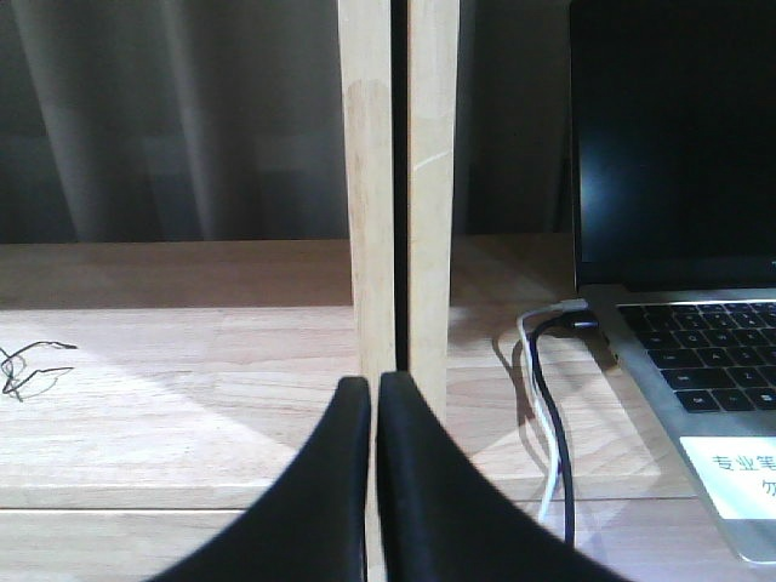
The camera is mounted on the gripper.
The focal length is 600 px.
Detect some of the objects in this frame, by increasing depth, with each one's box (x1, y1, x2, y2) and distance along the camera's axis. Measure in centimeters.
- wooden post: [338, 0, 395, 580], 20.8 cm
- wooden post: [409, 0, 460, 418], 21.1 cm
- black cable: [529, 314, 576, 547], 42.0 cm
- white cable: [517, 299, 588, 523], 43.1 cm
- silver laptop: [570, 0, 776, 563], 44.7 cm

